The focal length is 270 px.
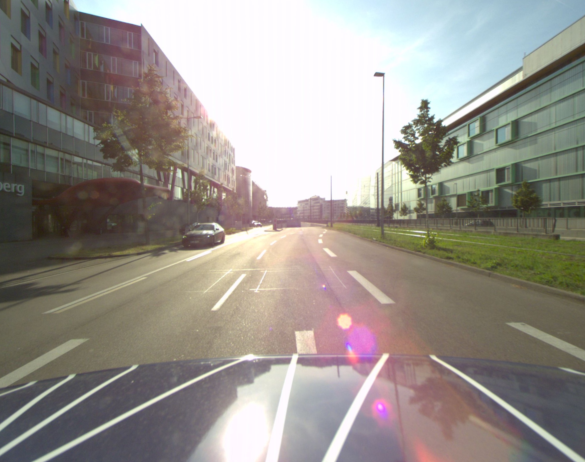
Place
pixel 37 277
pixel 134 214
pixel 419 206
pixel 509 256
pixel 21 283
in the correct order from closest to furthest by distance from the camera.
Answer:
pixel 21 283 < pixel 37 277 < pixel 509 256 < pixel 134 214 < pixel 419 206

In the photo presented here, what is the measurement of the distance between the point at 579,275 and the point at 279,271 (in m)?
7.79

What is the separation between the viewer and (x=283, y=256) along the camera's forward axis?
11.9 m

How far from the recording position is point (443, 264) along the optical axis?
26.9 ft

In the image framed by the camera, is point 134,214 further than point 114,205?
Yes

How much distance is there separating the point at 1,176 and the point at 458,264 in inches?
1084

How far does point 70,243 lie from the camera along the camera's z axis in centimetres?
1944

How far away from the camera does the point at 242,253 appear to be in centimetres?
1346

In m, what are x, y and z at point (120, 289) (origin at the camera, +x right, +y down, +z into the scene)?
(-4.40, 1.49, 6.99)

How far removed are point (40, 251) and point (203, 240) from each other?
902 cm

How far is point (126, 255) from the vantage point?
43.1ft

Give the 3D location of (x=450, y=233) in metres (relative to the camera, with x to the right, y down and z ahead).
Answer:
(14.55, 0.22, 24.40)

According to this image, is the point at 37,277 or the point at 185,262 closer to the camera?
the point at 37,277

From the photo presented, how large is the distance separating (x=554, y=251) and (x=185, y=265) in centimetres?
1520

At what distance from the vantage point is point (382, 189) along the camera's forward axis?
1605 cm

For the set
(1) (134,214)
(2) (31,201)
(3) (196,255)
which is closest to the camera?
(3) (196,255)

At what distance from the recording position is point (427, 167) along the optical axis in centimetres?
1035

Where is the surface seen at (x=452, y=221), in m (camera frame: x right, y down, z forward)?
(15.74, -0.95, 26.01)

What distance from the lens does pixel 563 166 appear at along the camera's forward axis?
36.2 metres

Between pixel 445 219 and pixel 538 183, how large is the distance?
26.3m

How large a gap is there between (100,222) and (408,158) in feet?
102

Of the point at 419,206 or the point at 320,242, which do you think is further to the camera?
the point at 419,206

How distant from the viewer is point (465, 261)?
342 inches
